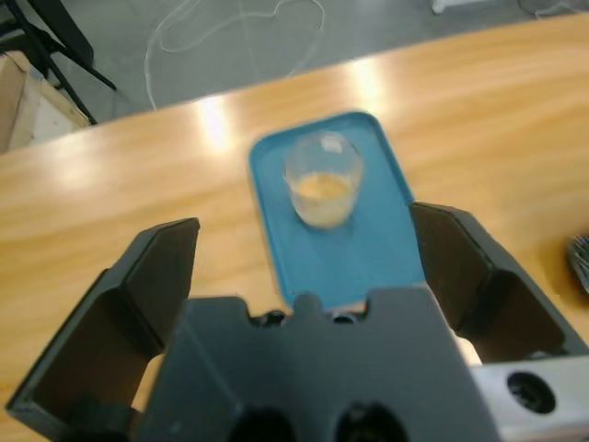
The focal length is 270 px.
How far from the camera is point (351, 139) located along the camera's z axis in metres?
0.34

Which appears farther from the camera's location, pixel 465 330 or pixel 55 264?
pixel 55 264

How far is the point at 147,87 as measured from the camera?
4.619ft

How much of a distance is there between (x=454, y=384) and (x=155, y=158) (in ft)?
1.35

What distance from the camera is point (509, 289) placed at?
7.1cm

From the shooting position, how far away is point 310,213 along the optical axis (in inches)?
11.05

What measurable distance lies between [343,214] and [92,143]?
0.37 meters

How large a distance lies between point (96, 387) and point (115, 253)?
31.3 centimetres

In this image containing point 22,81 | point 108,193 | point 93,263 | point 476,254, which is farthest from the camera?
point 22,81

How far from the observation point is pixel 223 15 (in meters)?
1.53

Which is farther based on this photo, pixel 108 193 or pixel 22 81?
pixel 22 81

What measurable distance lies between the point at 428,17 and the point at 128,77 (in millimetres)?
1608

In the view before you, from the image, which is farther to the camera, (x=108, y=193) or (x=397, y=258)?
(x=108, y=193)

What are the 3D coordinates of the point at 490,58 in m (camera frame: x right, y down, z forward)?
(0.262, -0.249, 0.371)

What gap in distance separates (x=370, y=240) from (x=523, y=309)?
0.24 metres

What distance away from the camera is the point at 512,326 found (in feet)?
0.23

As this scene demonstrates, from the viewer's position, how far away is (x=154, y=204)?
1.127 ft

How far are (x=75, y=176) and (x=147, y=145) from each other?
0.10 meters

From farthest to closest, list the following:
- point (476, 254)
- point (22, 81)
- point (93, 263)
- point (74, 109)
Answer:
point (74, 109) > point (22, 81) > point (93, 263) > point (476, 254)

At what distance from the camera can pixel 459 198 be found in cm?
31.1

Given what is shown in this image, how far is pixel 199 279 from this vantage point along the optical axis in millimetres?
308

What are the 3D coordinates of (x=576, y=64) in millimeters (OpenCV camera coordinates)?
(381, -240, 356)

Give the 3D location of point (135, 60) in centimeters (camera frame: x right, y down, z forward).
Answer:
(-90.6, -97.9, 148.3)
